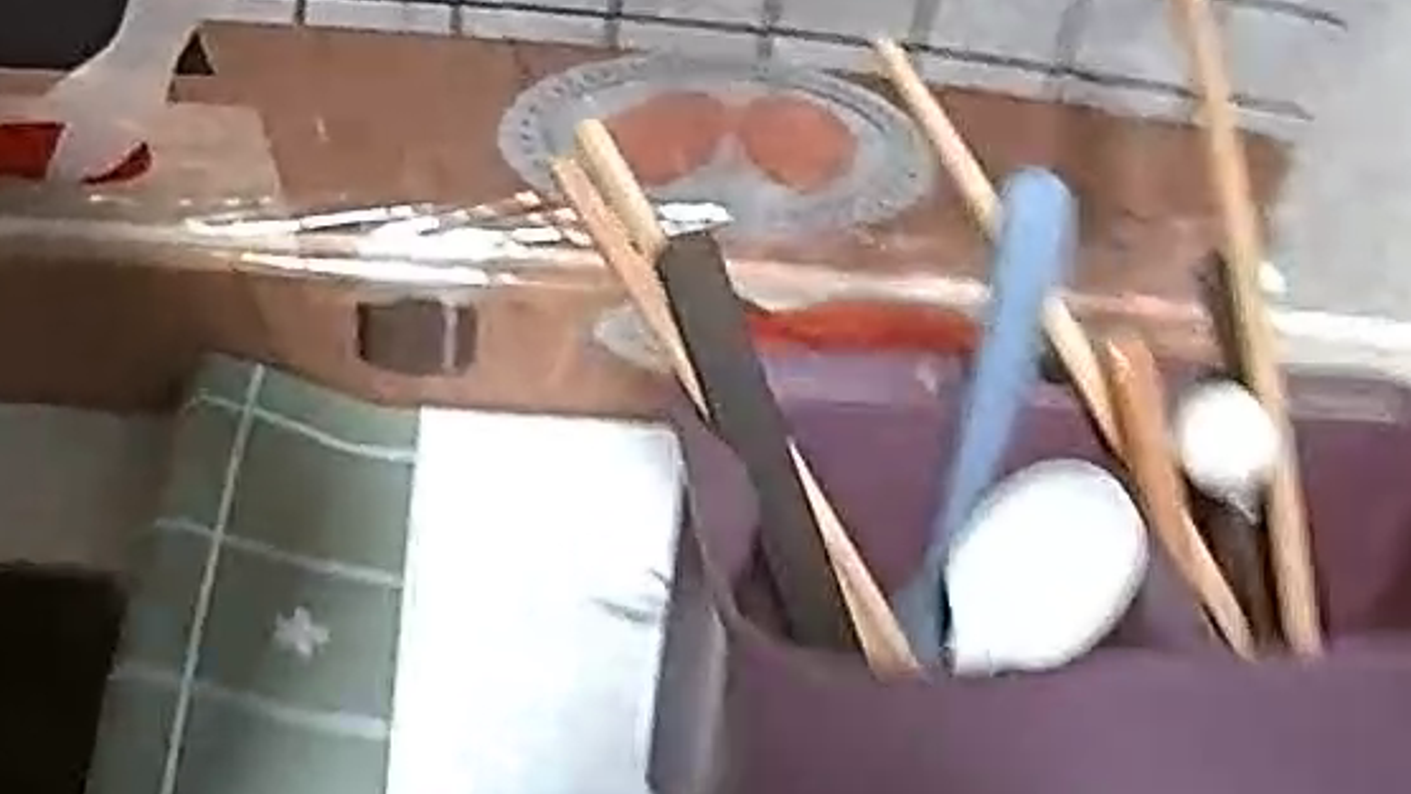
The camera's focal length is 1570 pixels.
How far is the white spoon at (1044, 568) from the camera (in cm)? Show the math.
Actual span ≈ 4.0 cm
Endpoints: (950, 568), (1148, 568)
Span in pixels = 1148 − 950 = 198 px
Distance = focal length × actual span ÷ span in pixels = 1570 × 4.0 ÷ 198 = 31.7 cm
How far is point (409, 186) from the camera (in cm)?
41.2
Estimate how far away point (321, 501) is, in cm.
40.0
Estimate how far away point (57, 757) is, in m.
0.321
